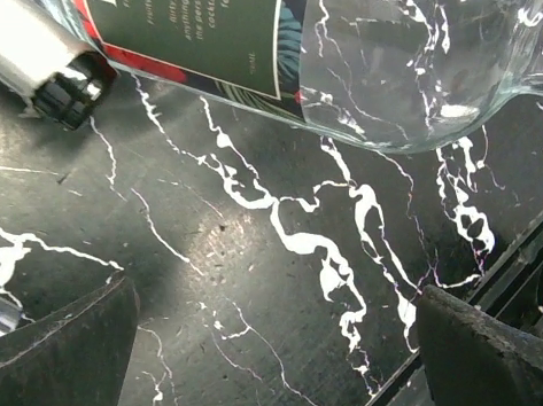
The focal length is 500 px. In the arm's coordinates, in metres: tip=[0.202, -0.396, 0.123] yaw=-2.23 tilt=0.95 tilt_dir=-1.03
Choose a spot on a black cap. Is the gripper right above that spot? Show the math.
Black cap: pixel (75, 91)
Spot straight below the gripper: (175, 269)
Gap right in the picture ≈ -0.052 m
Gap up in the picture ≈ 0.064 m
Picture right, in the arm's axes = (cos(yaw), sin(yaw)) = (cos(-2.23), sin(-2.23)) = (-0.612, -0.790)
Picture up, in the arm's axes = (-sin(yaw), cos(yaw)) = (0.790, -0.612)
Move = gap right × picture right + gap up × picture up = -0.052 × (-0.612, -0.790) + 0.064 × (0.790, -0.612) = (0.082, 0.002) m
New position = tip + move = (0.202, -0.396) + (0.082, 0.002) = (0.284, -0.394) m
Length of the move = √(0.082² + 0.002²) = 0.082 m
Lined up (within 0.02 m)? 0.082 ≥ 0.02, so no
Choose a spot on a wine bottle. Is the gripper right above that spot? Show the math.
Wine bottle: pixel (379, 48)
Spot straight below the gripper: (175, 269)
Gap right in the picture ≈ 0.017 m
Gap up in the picture ≈ 0.068 m
Picture right, in the arm's axes = (cos(yaw), sin(yaw)) = (cos(-2.23), sin(-2.23)) = (-0.612, -0.790)
Picture up, in the arm's axes = (-sin(yaw), cos(yaw)) = (0.790, -0.612)
Move = gap right × picture right + gap up × picture up = 0.017 × (-0.612, -0.790) + 0.068 × (0.790, -0.612) = (0.043, -0.055) m
New position = tip + move = (0.202, -0.396) + (0.043, -0.055) = (0.245, -0.451) m
Length of the move = √(0.043² + (-0.055)²) = 0.070 m
Lined up (within 0.02 m)? 0.070 ≥ 0.02, so no
